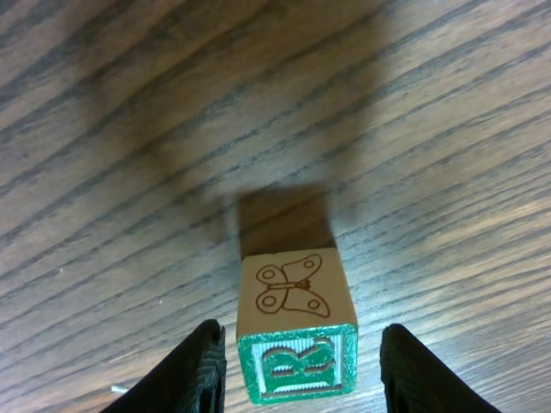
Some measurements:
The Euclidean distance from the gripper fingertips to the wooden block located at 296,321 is 0.8cm.
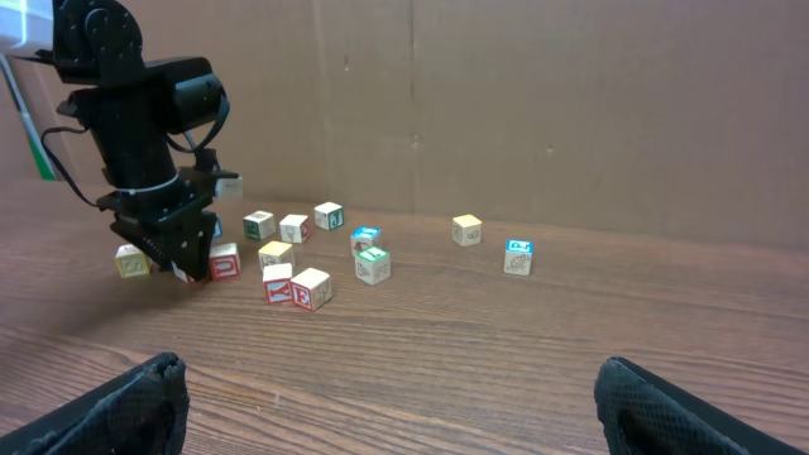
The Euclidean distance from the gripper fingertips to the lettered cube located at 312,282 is 34.0cm.
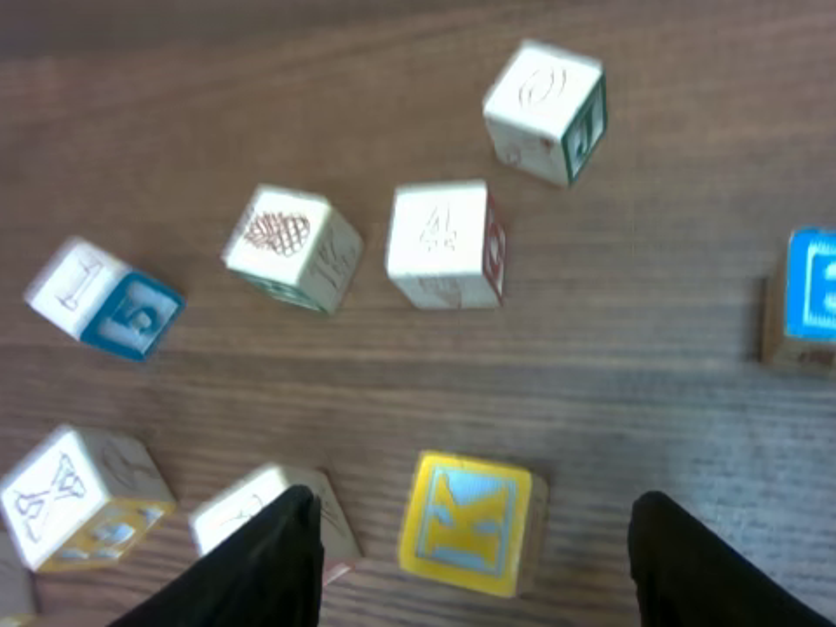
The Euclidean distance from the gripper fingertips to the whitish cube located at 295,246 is 12.3cm.
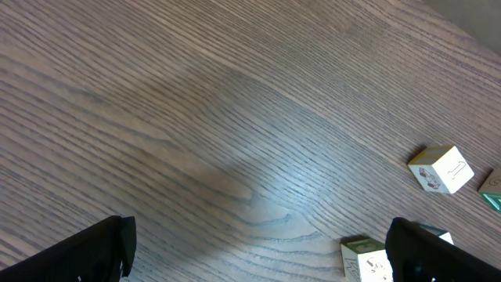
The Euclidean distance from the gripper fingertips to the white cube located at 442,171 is 19.9cm.
